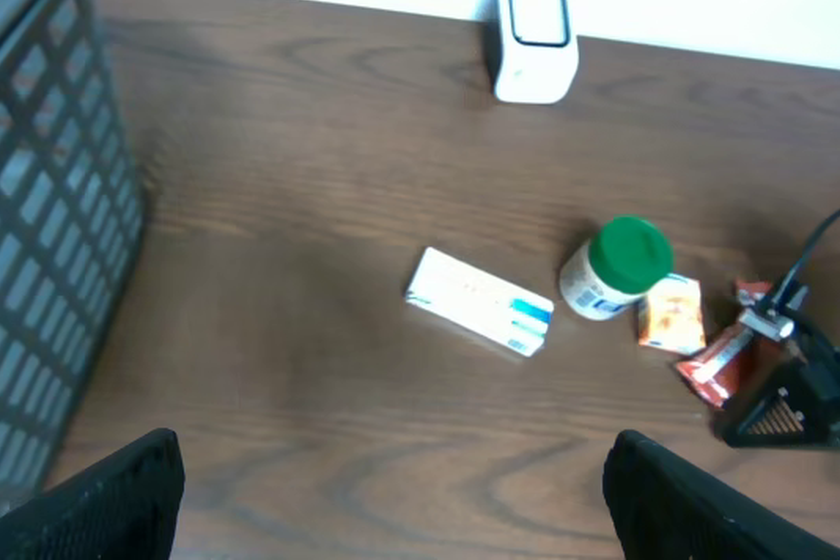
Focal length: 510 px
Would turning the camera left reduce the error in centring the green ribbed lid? no
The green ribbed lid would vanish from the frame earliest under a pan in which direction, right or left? left
